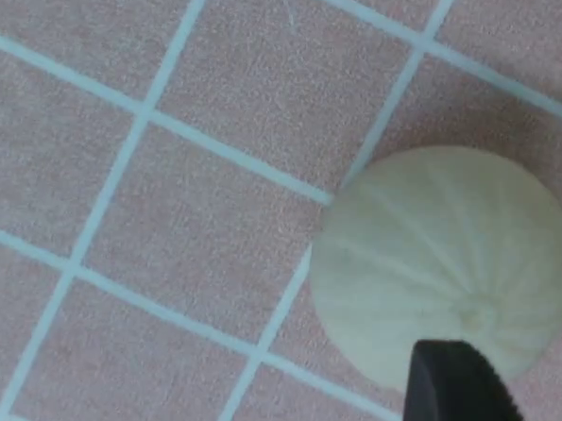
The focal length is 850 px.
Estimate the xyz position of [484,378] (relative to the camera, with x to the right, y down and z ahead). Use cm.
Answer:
(2.4, 2.0, 10.7)

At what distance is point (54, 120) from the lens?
18.7cm

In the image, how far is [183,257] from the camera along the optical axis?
195 millimetres

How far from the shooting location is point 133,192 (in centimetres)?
19.1

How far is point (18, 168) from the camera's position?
18.9 centimetres

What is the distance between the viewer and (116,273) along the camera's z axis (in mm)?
194

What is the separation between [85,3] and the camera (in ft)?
0.603

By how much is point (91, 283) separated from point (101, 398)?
0.092 ft

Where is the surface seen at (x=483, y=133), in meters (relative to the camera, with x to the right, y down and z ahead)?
(0.045, -0.017, 0.195)

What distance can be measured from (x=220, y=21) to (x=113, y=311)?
0.071m

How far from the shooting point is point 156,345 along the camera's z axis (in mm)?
198

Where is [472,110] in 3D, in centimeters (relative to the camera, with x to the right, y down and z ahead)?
(4.2, -2.2, 19.3)

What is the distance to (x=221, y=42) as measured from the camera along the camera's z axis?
0.187 m

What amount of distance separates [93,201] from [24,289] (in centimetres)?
2.6

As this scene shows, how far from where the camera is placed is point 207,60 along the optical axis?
18.8 cm

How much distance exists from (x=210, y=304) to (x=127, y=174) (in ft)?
0.117

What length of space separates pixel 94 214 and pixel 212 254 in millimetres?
29

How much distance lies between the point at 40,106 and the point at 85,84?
0.45 inches
